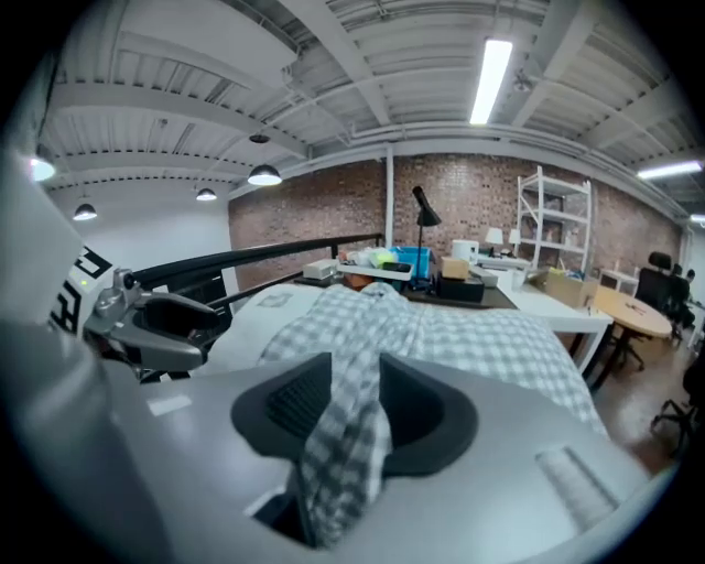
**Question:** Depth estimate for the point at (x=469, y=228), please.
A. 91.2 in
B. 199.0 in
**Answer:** A

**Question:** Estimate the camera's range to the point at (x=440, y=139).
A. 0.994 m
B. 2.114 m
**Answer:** B

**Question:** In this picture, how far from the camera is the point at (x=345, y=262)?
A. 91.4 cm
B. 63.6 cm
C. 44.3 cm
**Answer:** A

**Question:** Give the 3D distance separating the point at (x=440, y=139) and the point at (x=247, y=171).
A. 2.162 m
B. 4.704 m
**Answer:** B

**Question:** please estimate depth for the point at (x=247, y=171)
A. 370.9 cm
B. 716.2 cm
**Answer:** A

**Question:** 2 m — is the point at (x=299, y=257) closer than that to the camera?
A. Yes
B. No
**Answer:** B

